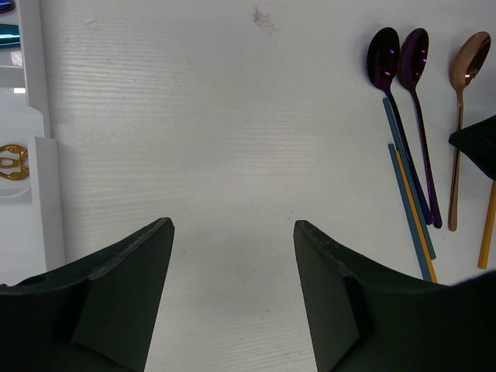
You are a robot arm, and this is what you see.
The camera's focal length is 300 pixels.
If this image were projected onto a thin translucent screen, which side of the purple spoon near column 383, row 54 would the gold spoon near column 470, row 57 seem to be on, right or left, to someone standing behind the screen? Left.
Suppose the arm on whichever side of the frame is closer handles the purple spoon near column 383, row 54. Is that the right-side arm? Yes.
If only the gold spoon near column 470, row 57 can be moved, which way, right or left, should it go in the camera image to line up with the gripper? Left.
